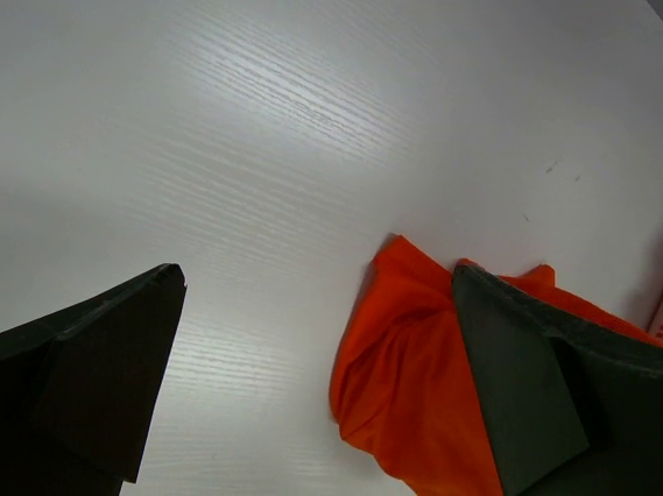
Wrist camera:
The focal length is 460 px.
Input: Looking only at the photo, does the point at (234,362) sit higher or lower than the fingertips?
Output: Lower.
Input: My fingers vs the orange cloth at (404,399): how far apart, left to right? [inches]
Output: 2.4 inches right.
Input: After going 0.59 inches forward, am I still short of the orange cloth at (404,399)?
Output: yes
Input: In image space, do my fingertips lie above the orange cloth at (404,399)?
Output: Yes.
